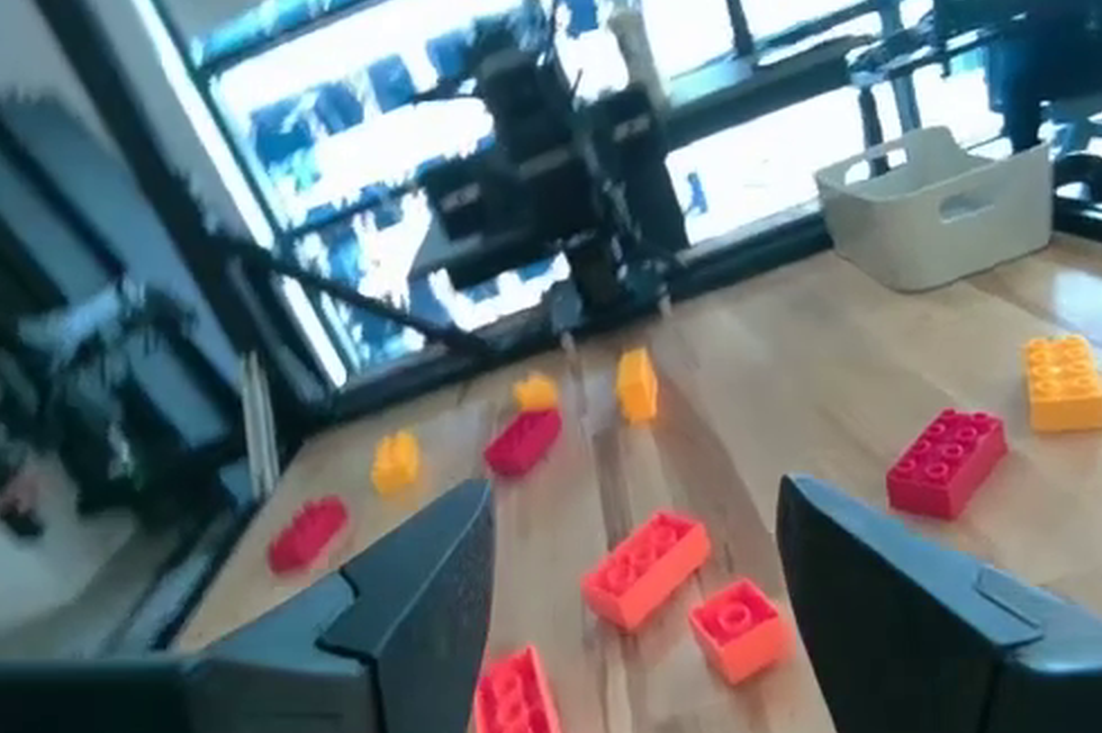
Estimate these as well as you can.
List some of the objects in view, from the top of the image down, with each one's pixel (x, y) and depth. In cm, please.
white plastic bin: [950, 214]; 57.4 cm
yellow toy brick: [637, 385]; 54.8 cm
yellow toy brick: [536, 392]; 63.1 cm
dark red toy brick: [529, 437]; 54.8 cm
yellow toy brick: [396, 455]; 60.9 cm
dark red toy brick: [950, 462]; 35.3 cm
dark red toy brick: [304, 538]; 54.1 cm
orange toy brick: [648, 565]; 36.4 cm
orange toy brick: [741, 632]; 30.4 cm

